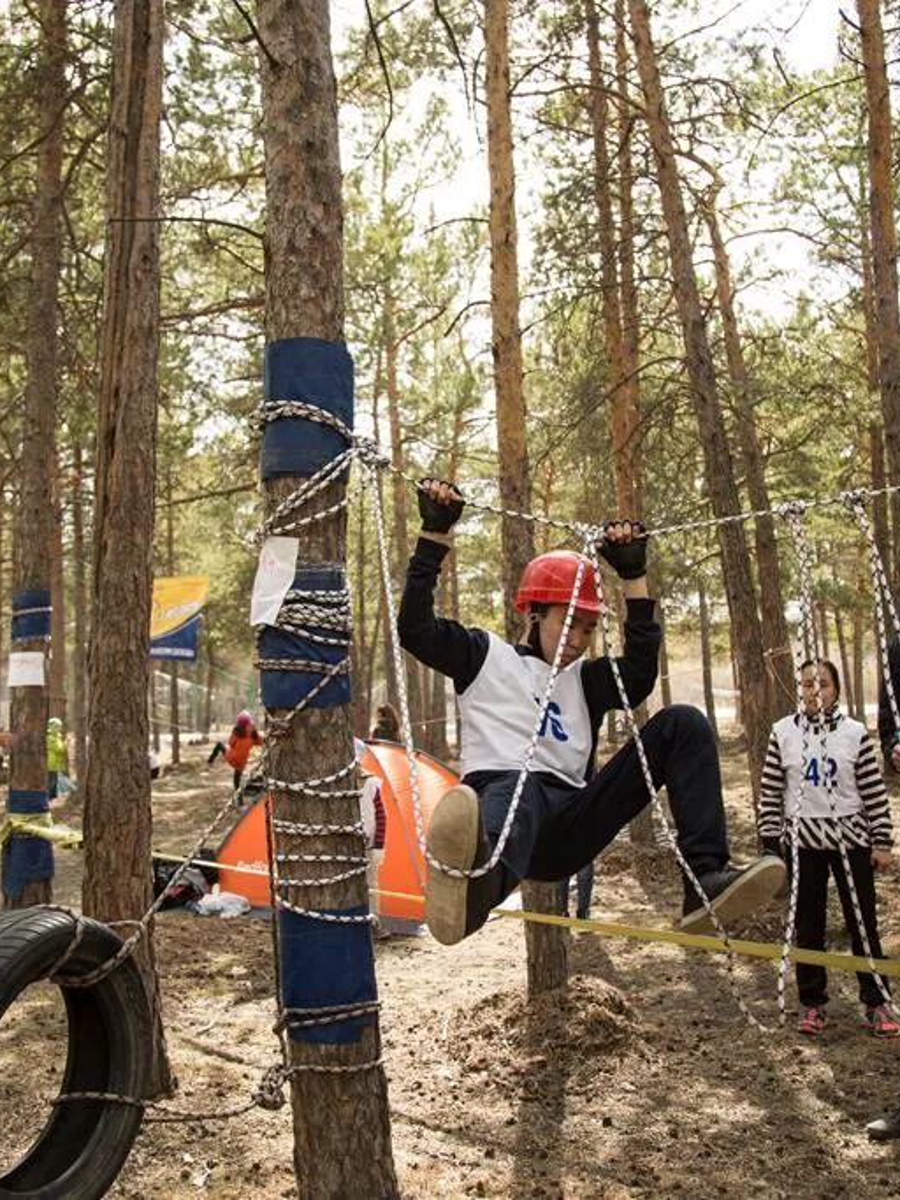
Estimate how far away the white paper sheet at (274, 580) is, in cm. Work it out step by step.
Edges: (282, 535), (265, 626)
Real size ≈ 24.8 cm
Apparent size = sqrt((282 - 265)^2 + (626 - 535)^2) = 93 px
Focal length ≈ 1170 px
Distance from the camera = focal length * real size / apparent size = 1170 * 24.8 / 93 = 312.0 cm
